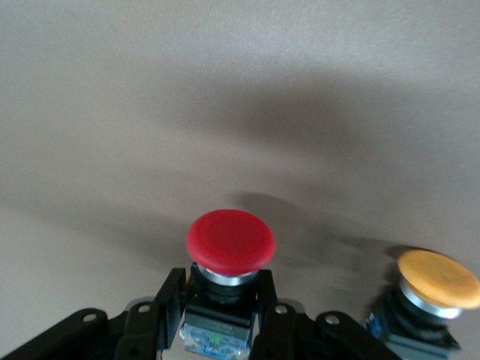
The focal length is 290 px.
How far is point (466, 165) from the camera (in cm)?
14.7
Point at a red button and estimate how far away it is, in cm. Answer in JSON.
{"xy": [229, 241], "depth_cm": 12.6}
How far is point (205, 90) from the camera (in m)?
0.163
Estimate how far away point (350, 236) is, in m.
0.175
